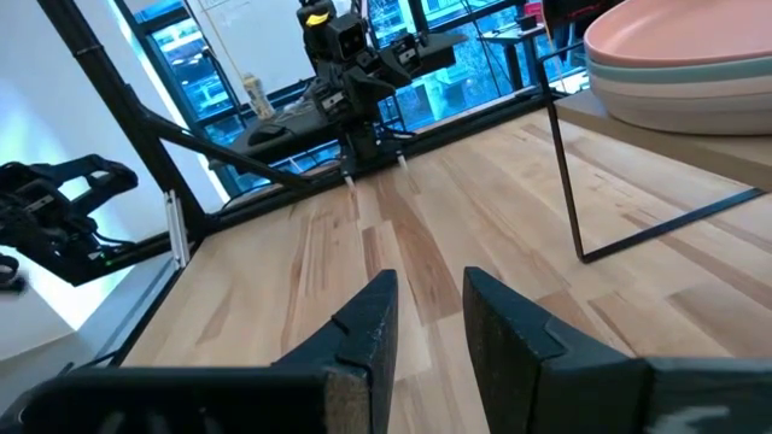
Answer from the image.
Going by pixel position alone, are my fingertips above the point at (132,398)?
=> Yes.
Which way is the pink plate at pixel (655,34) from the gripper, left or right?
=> Right.
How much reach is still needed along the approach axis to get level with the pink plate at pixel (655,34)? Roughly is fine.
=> About 20 cm.
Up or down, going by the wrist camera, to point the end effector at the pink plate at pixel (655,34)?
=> Up.
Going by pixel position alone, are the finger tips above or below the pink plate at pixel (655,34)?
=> Below.
